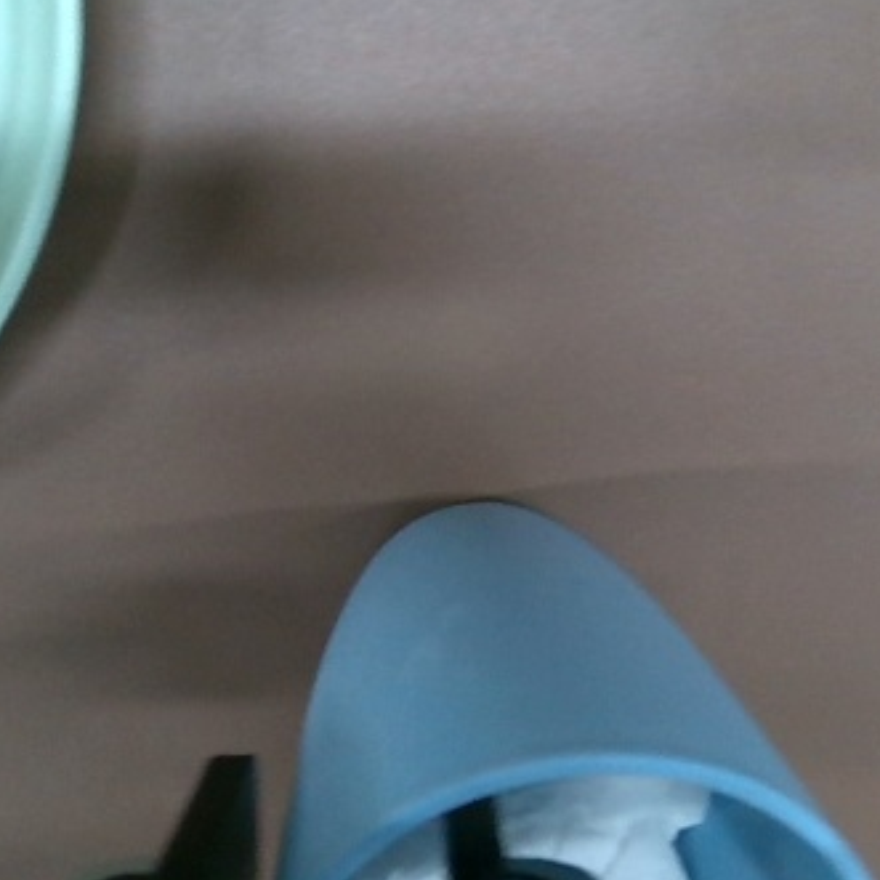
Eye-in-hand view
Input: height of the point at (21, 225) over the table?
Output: Its height is 2.4cm.
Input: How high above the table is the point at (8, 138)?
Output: Its height is 1.6cm.
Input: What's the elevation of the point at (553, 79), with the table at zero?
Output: Its height is 0.0cm.
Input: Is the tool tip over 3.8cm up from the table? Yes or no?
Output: Yes
